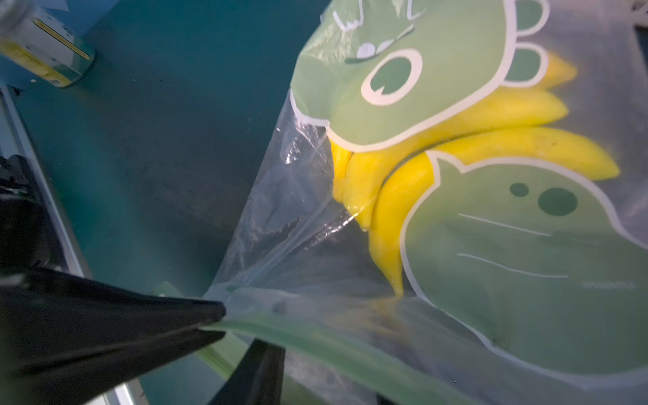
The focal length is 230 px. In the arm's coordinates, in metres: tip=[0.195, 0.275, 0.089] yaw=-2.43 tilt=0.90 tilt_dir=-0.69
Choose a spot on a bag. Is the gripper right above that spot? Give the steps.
Bag: pixel (455, 165)
Spot straight below the gripper: (346, 315)
Error right in the picture ≈ 0.072 m
Error up in the picture ≈ 0.075 m
Picture right, in the arm's axes = (cos(yaw), sin(yaw)) = (cos(-2.43), sin(-2.43)) = (-0.757, -0.653)
Picture up, in the arm's axes = (-sin(yaw), cos(yaw)) = (0.653, -0.757)
Move = error right × picture right + error up × picture up = 0.072 × (-0.757, -0.653) + 0.075 × (0.653, -0.757) = (-0.006, -0.104) m
New position = tip + move = (0.195, 0.275) + (-0.006, -0.104) = (0.189, 0.171) m
Distance to move = √((-0.006)² + (-0.104)²) = 0.104 m
Lined up (within 0.02 m)? 0.104 ≥ 0.02, so no
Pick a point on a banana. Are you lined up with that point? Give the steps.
Banana: pixel (559, 146)
Spot straight below the gripper: (346, 315)
Error right in the picture ≈ 0.121 m
Error up in the picture ≈ 0.078 m
Picture right, in the arm's axes = (cos(yaw), sin(yaw)) = (cos(-2.43), sin(-2.43)) = (-0.757, -0.653)
Picture up, in the arm's axes = (-sin(yaw), cos(yaw)) = (0.653, -0.757)
Move = error right × picture right + error up × picture up = 0.121 × (-0.757, -0.653) + 0.078 × (0.653, -0.757) = (-0.041, -0.138) m
New position = tip + move = (0.195, 0.275) + (-0.041, -0.138) = (0.154, 0.137) m
Distance to move = √((-0.041)² + (-0.138)²) = 0.144 m
Lined up (within 0.02 m)? 0.144 ≥ 0.02, so no
